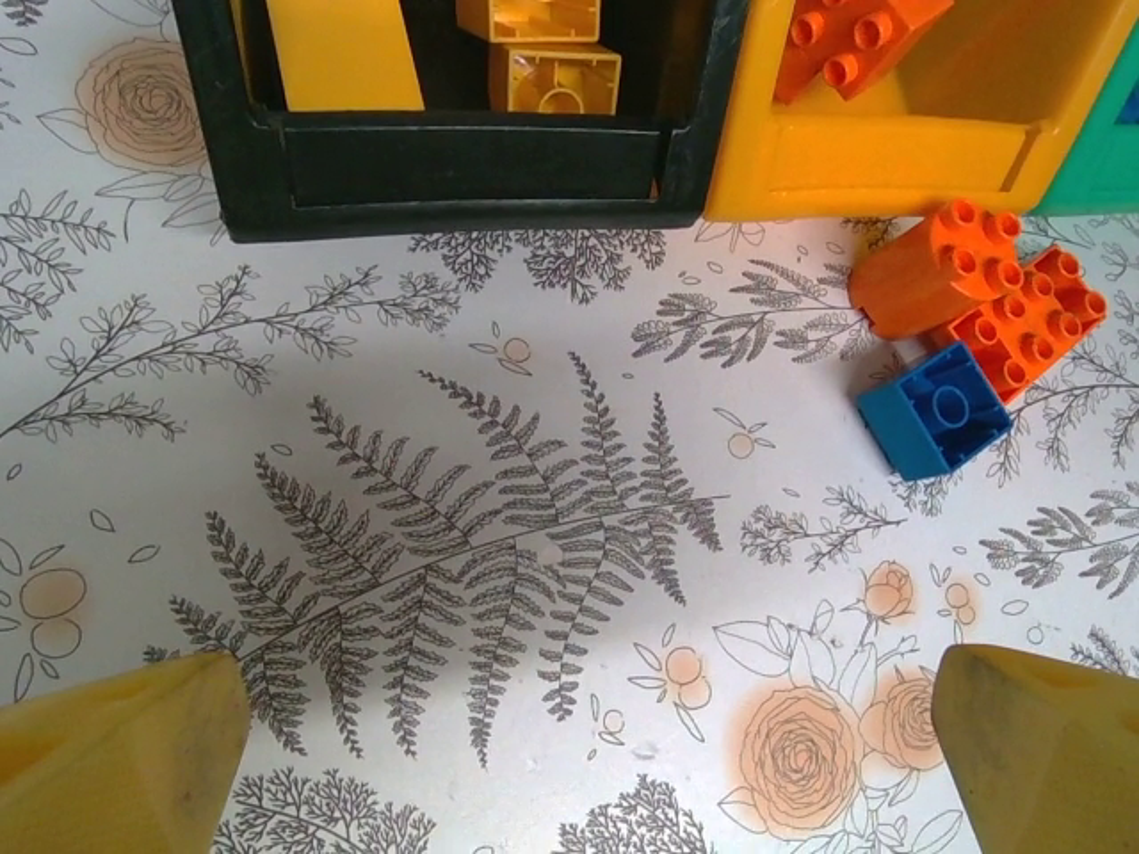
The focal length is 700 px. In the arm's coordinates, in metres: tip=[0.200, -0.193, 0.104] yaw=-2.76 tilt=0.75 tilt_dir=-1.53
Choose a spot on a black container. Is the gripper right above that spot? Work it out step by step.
Black container: pixel (465, 169)
Spot straight below the gripper: (482, 645)
Offset right in the picture ~ -0.013 m
Offset up in the picture ~ 0.112 m
Picture right, in the arm's axes = (cos(yaw), sin(yaw)) = (cos(-2.76), sin(-2.76)) = (-0.928, -0.372)
Picture up, in the arm's axes = (-sin(yaw), cos(yaw)) = (0.372, -0.928)
Move = offset right * picture right + offset up * picture up = -0.013 * (-0.928, -0.372) + 0.112 * (0.372, -0.928) = (0.054, -0.099) m
Target = tip + move = (0.200, -0.193) + (0.054, -0.099) = (0.254, -0.292) m
Length of the move = sqrt(0.054**2 + (-0.099)**2) = 0.113 m
Lined up (within 0.02 m)? 0.113 >= 0.02, so no
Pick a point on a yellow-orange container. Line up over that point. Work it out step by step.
Yellow-orange container: pixel (890, 145)
Spot straight below the gripper: (482, 645)
Offset right in the picture ~ 0.106 m
Offset up in the picture ~ 0.136 m
Picture right, in the arm's axes = (cos(yaw), sin(yaw)) = (cos(-2.76), sin(-2.76)) = (-0.928, -0.372)
Picture up, in the arm's axes = (-sin(yaw), cos(yaw)) = (0.372, -0.928)
Move = offset right * picture right + offset up * picture up = 0.106 * (-0.928, -0.372) + 0.136 * (0.372, -0.928) = (-0.048, -0.166) m
Target = tip + move = (0.200, -0.193) + (-0.048, -0.166) = (0.152, -0.359) m
Length of the move = sqrt((-0.048)**2 + (-0.166)**2) = 0.173 m
Lined up already (within 0.02 m)? 0.173 >= 0.02, so no
